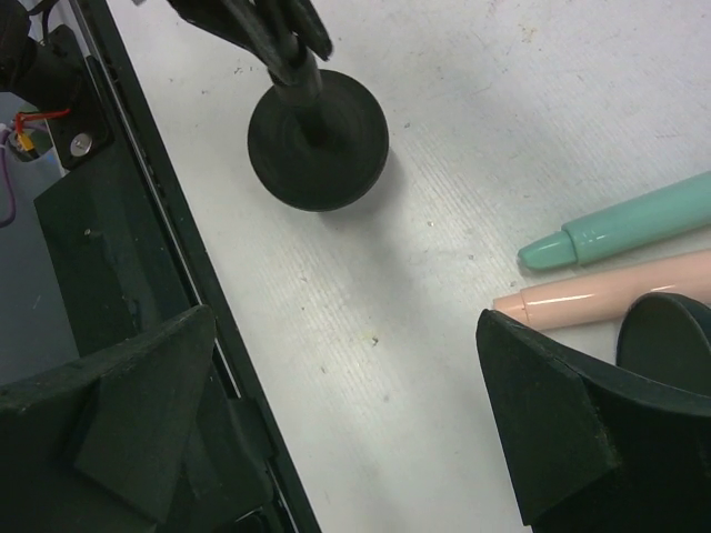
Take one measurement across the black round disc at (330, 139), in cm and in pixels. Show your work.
Actual size ≈ 10.8 cm
Opposite edges: (252, 165), (385, 121)
Size in pixels = √((385 - 252)² + (165 - 121)²) = 140 px
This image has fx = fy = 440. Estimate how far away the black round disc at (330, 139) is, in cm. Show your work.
Distance = focal length · actual size / size in pixels = 440 · 10.8 / 140 = 33.9 cm
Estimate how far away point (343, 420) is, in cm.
34.7
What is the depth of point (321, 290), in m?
0.376
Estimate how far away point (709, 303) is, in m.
0.276
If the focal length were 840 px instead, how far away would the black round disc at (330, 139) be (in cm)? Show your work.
Distance = focal length · actual size / size in pixels = 840 · 10.8 / 140 = 64.8 cm
